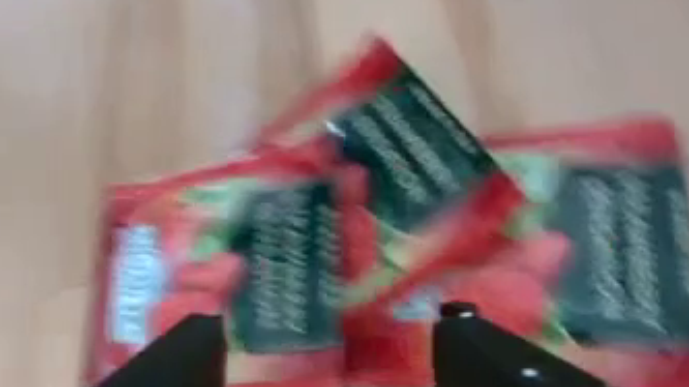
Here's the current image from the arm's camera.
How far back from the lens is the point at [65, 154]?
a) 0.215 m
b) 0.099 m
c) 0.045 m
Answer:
a
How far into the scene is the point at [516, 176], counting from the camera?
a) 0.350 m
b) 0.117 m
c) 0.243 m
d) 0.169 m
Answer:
d
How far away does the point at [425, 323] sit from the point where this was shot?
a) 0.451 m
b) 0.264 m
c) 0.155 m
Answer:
c
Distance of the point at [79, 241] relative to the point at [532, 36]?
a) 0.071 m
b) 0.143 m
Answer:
b
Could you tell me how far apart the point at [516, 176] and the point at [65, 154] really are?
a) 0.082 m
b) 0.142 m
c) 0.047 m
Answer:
b
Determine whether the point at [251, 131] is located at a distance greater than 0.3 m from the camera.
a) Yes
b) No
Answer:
b
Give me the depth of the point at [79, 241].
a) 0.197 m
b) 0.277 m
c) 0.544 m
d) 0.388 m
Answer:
a
